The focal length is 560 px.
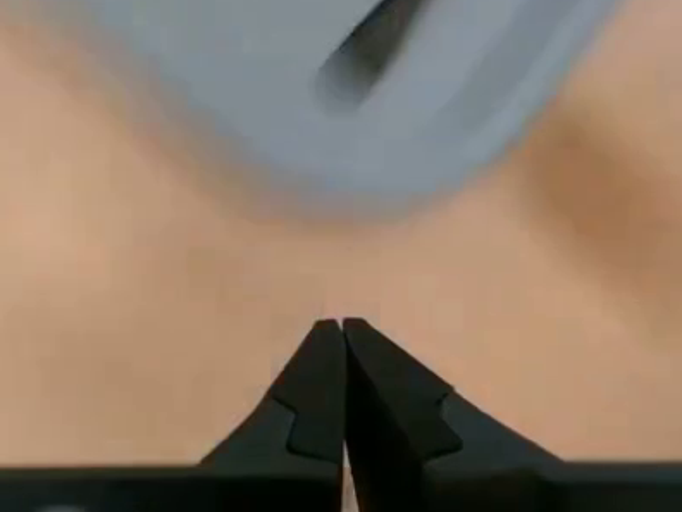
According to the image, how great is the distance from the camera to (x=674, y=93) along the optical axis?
212 mm

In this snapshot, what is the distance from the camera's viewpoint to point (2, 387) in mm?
146

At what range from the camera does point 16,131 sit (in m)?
0.152

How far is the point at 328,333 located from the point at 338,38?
11.4 centimetres

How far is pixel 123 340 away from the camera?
6.14 inches

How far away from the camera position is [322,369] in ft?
0.267

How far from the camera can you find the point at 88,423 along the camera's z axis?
152mm

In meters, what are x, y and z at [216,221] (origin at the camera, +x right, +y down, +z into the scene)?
(-0.038, -0.010, 0.165)

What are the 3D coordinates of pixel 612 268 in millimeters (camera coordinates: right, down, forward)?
(93, 4, 201)

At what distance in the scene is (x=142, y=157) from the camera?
161mm

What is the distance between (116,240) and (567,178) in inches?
5.89

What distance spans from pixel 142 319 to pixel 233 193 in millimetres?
46

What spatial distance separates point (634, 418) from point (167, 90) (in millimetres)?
189

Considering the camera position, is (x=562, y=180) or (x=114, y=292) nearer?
(x=114, y=292)

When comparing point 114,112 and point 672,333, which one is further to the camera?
point 672,333

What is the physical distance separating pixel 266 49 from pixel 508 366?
0.420 feet

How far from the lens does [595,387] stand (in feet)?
0.646

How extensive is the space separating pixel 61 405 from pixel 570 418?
161 millimetres

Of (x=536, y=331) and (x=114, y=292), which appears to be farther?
(x=536, y=331)

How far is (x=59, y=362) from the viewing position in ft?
0.495

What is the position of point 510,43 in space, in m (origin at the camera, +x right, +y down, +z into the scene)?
(0.056, -0.071, 0.191)
